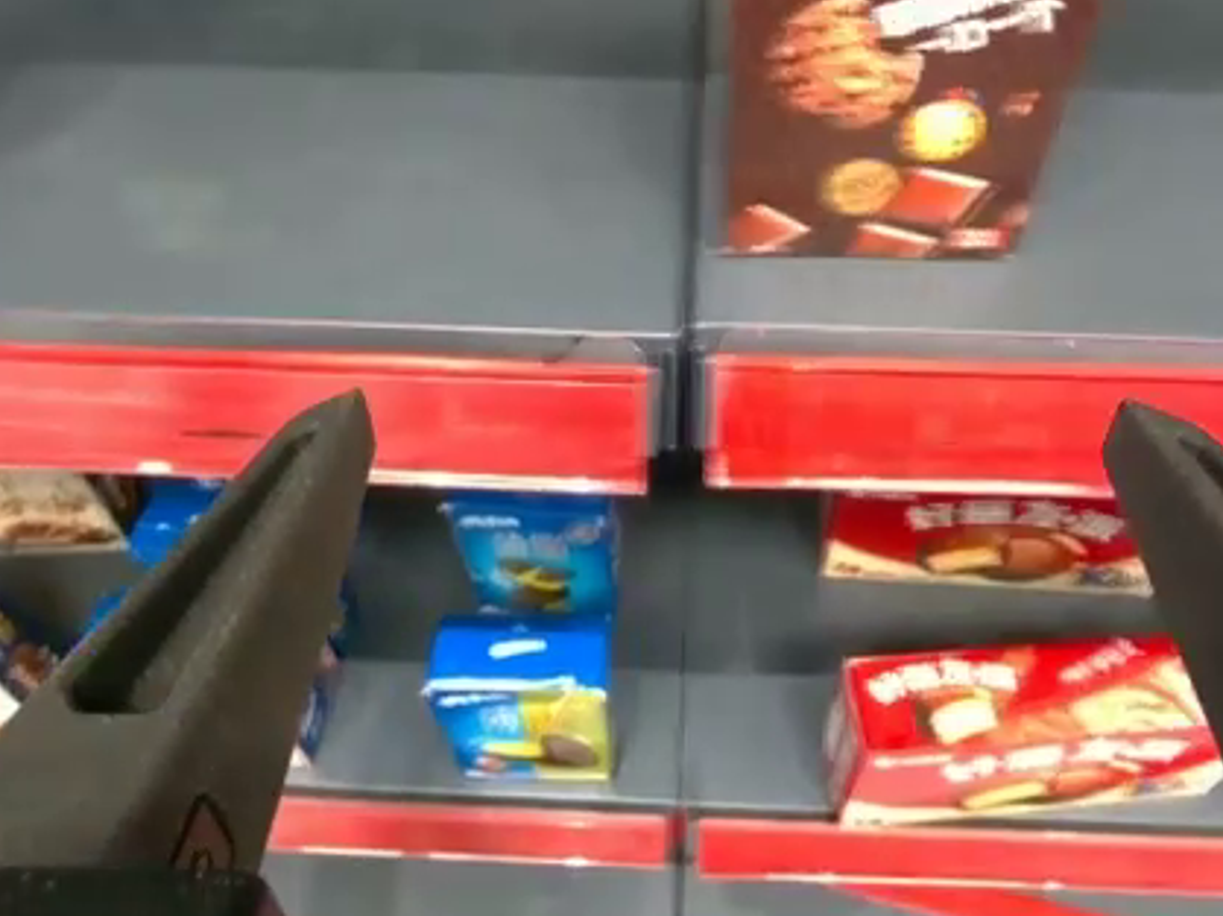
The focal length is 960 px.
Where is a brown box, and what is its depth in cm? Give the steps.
Position in the image: (911, 30)
Edge pixels: (732, 93), (1066, 93)
Size in the image = 1066 - 732 = 334 px
True size ≈ 9.5 cm
Depth = focal length * true size / size in the image = 960 * 9.5 / 334 = 27.3 cm
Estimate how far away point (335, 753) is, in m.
0.59
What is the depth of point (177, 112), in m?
0.35
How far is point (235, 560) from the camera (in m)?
0.09
